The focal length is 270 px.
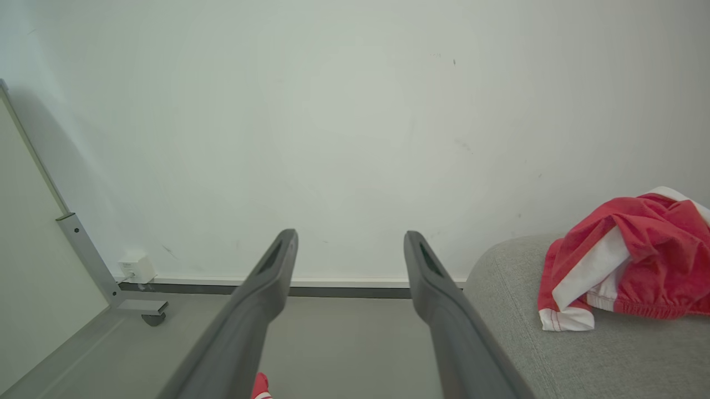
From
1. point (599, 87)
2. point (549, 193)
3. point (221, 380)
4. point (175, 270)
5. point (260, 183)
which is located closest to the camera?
point (221, 380)

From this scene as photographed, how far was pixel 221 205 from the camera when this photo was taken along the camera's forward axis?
745 mm

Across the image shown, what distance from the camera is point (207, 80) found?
1.962 ft

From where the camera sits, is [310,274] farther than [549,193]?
Yes

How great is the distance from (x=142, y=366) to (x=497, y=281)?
0.864m

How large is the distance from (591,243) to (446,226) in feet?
1.405

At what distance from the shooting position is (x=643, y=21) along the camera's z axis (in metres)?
0.416

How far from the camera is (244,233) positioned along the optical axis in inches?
30.41

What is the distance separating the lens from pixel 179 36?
1.854 feet

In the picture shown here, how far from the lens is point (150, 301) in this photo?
78.9 cm

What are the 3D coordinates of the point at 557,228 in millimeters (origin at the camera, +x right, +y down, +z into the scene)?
(464, 18, 606)

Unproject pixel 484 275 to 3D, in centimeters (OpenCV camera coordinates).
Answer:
(19.0, 8.0, 39.3)

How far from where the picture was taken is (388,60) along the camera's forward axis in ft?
1.707

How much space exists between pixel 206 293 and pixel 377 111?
2.644 feet

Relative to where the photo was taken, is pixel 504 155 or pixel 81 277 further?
pixel 81 277

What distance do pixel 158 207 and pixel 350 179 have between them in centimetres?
59.0

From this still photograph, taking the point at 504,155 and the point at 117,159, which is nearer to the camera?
the point at 504,155

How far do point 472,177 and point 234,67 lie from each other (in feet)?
1.865

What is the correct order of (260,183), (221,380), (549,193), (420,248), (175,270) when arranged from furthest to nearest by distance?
(175,270), (260,183), (549,193), (420,248), (221,380)

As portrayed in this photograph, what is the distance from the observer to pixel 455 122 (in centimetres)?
54.9

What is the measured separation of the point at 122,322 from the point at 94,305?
0.124 metres

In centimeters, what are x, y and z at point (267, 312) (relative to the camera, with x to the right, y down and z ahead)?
(-2.7, 2.8, 8.3)

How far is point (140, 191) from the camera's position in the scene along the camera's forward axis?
0.774 m
